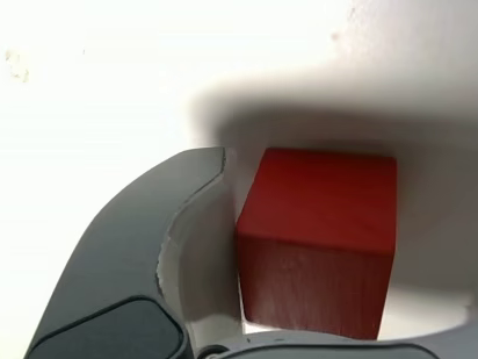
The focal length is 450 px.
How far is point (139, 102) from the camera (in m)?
0.148
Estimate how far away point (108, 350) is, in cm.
6.7
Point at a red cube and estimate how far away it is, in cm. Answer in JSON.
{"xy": [317, 222], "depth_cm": 11.5}
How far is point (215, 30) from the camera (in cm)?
12.4
